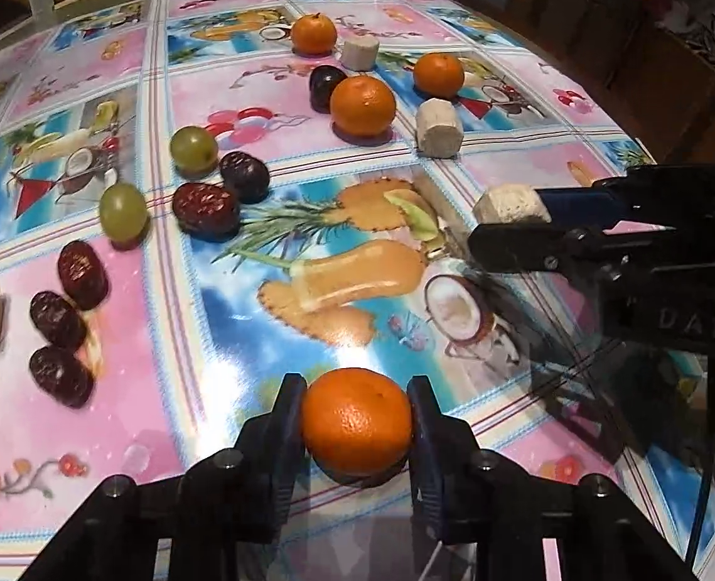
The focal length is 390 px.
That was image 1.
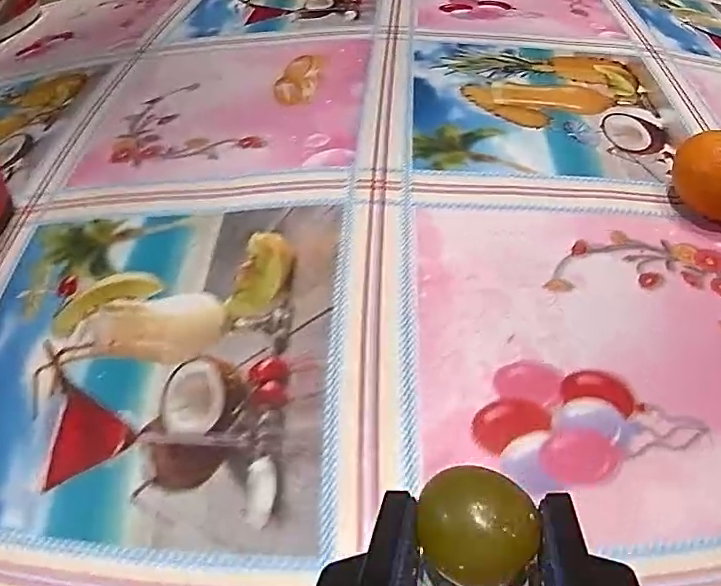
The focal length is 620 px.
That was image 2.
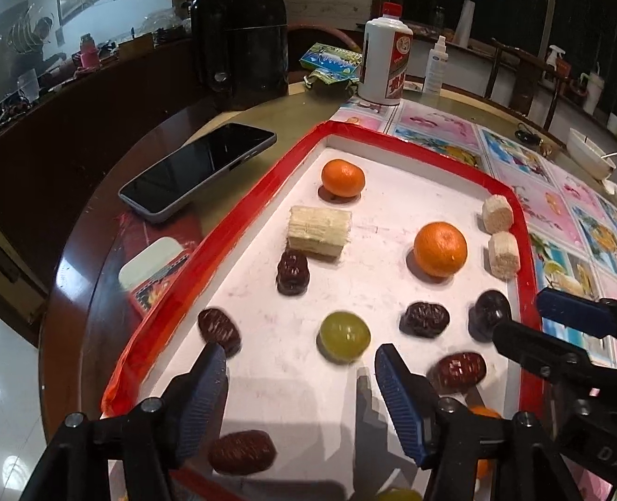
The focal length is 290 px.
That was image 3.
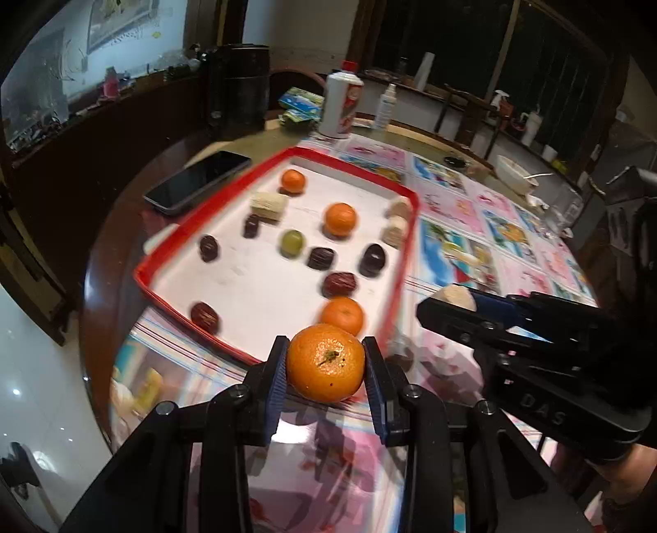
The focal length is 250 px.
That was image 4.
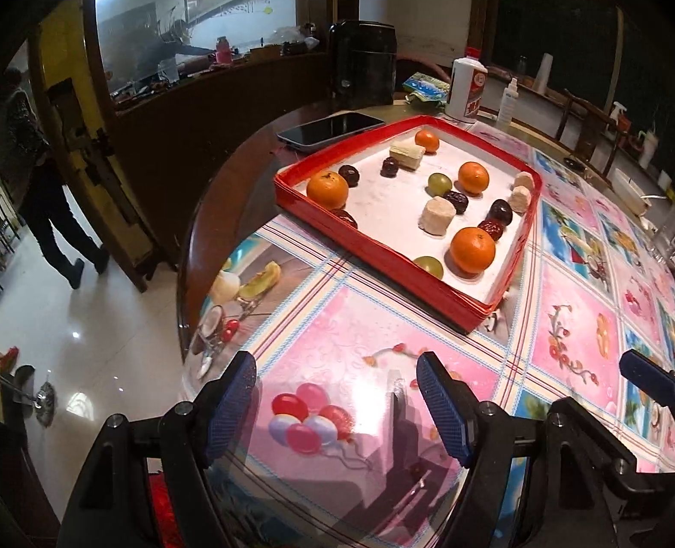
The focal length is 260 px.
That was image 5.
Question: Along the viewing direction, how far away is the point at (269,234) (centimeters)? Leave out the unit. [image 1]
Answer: 16.2

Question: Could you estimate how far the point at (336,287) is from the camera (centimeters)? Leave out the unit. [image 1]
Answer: 15.3

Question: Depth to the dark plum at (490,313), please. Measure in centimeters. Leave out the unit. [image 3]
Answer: 14.4

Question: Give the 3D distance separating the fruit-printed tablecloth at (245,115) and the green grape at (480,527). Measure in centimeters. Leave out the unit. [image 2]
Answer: 21.4

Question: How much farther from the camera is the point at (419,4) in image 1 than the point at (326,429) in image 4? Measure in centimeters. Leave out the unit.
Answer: 24.2

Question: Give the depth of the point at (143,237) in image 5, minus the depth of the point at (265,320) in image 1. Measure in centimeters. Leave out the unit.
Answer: 88.9

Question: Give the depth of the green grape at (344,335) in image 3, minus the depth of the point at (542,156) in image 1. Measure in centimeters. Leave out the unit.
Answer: -9.8

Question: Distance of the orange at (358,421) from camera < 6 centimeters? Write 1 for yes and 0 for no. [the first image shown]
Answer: 0

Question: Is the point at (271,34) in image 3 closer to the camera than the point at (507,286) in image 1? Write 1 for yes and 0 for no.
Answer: 0

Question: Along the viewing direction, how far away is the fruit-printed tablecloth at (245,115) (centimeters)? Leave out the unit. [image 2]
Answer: 26.4

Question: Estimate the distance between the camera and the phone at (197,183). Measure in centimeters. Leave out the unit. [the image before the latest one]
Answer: 29.0

